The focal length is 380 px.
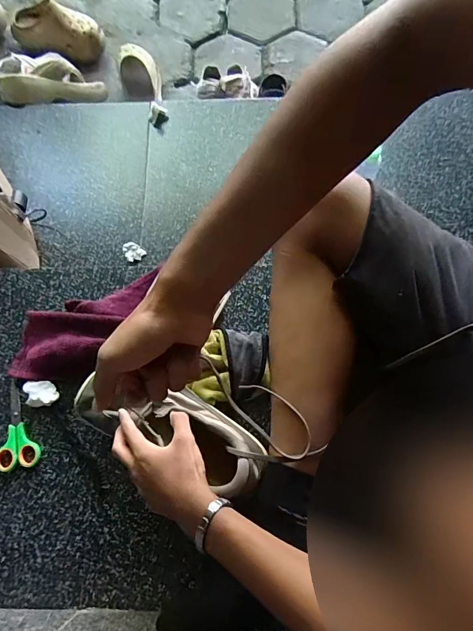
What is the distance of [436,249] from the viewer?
456mm

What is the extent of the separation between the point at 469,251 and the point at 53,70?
1077 millimetres

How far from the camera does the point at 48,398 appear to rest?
0.535 metres

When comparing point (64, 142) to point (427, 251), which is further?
point (64, 142)

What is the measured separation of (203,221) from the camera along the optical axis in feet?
1.001

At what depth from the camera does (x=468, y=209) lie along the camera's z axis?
0.826 metres

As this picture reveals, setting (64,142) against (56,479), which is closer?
(56,479)

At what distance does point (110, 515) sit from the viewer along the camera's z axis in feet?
1.610

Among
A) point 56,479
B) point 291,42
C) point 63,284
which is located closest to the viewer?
point 56,479

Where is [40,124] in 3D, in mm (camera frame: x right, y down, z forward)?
(-457, -434, 944)

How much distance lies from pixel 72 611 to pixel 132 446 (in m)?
0.241

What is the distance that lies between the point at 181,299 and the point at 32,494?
16.40 inches

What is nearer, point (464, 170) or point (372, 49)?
point (372, 49)

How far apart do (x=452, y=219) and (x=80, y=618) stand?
3.124 ft

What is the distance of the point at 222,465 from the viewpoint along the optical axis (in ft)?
1.605

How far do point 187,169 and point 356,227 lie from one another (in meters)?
0.556

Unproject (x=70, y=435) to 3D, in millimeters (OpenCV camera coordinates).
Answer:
(-245, 180, 533)

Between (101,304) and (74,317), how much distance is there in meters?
0.044

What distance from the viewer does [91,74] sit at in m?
1.150

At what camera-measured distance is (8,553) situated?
477 millimetres

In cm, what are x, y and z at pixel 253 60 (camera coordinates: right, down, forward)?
(4.9, -72.6, 120.6)

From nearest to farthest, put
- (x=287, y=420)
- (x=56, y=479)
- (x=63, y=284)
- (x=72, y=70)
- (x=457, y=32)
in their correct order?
(x=457, y=32), (x=287, y=420), (x=56, y=479), (x=63, y=284), (x=72, y=70)

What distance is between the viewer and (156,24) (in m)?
1.250
